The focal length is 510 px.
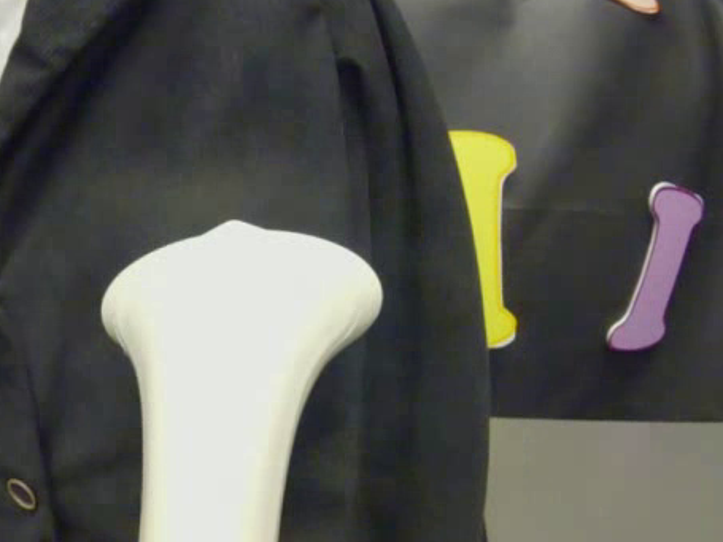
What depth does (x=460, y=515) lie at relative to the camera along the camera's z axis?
0.244 metres

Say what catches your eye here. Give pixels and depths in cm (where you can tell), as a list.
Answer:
- black jacket [193, 110]: 21.8 cm
- white garment steamer [216, 460]
- metal button [21, 493]: 20.1 cm

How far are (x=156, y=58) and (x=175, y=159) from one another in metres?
0.063

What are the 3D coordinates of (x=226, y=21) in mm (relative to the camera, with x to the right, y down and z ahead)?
(-53, -146, 221)

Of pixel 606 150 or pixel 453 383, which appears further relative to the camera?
pixel 606 150

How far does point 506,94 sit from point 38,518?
688mm

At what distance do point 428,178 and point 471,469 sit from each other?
0.171 m

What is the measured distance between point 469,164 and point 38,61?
49.7cm

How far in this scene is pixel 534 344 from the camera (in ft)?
2.178

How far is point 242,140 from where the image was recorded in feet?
0.731

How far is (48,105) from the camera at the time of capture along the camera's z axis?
20.1 cm

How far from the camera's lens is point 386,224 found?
0.250 m

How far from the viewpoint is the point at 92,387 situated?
212 millimetres

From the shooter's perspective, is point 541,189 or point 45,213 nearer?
point 45,213

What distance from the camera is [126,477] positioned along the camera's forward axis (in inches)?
8.26

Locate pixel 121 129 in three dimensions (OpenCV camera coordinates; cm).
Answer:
(-10.5, -8.1, 21.4)

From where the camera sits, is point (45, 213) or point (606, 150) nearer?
point (45, 213)

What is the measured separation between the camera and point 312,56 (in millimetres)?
233
